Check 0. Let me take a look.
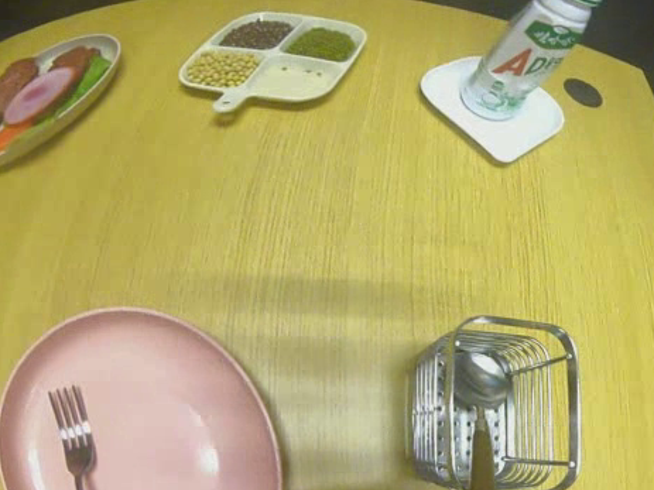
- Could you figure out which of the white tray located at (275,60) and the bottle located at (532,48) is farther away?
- The white tray.
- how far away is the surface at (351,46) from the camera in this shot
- 469 mm.
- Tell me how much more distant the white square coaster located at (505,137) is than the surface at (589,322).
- 90 mm.
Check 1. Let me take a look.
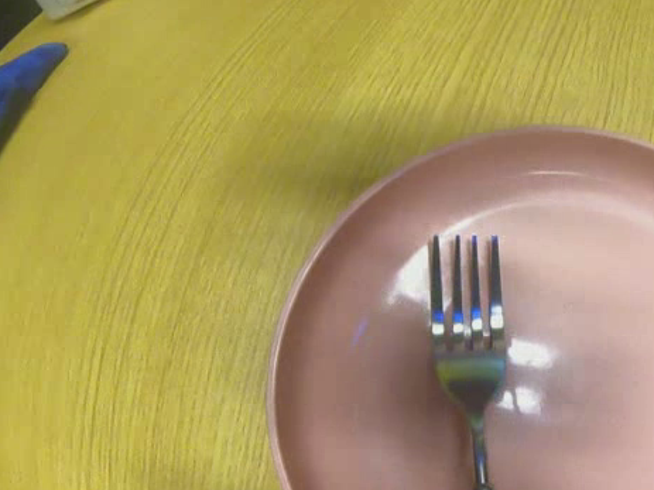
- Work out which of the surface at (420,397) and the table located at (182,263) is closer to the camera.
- The surface at (420,397).
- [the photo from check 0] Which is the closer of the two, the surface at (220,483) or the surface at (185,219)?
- The surface at (220,483).
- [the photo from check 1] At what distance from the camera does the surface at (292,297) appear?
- 138 mm.
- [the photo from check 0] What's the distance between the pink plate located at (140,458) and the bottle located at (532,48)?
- 452 mm.
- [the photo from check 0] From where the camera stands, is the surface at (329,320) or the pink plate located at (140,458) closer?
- The pink plate located at (140,458).
